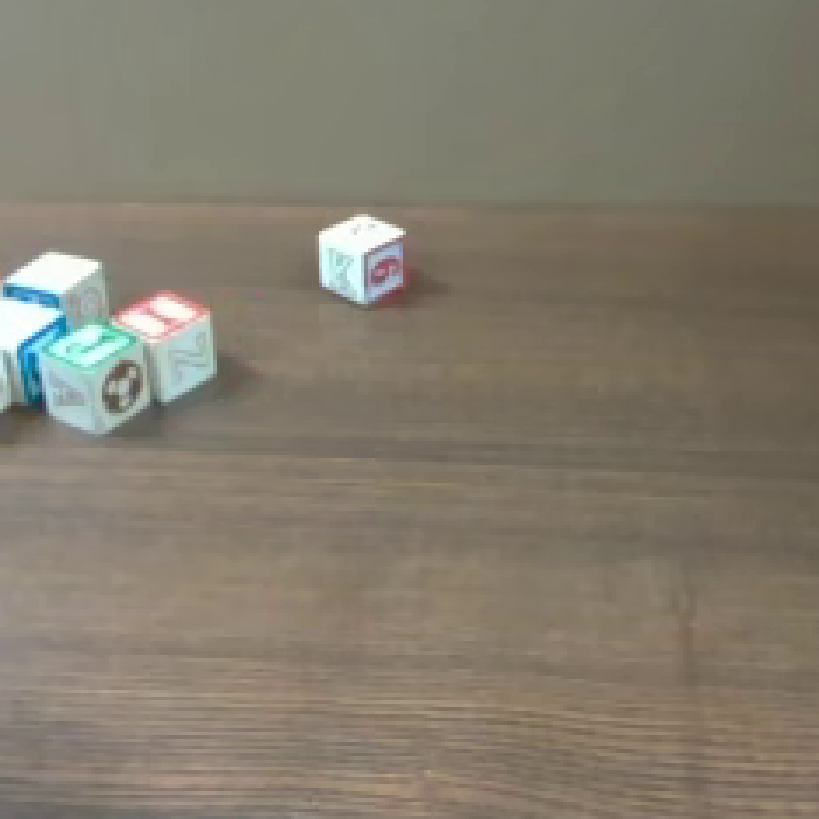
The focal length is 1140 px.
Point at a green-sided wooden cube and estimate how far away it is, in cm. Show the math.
Position in the image: (92, 358)
Endpoints: (83, 330), (107, 429)
Apparent span = √((107 − 83)² + (429 − 330)²) = 102 px
Physical span ≈ 3.9 cm
Depth = focal length × physical span ÷ apparent span = 1140 × 3.9 ÷ 102 = 43.6 cm
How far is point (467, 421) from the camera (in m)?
0.45
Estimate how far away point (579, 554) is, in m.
0.38
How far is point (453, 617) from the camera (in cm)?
35.1
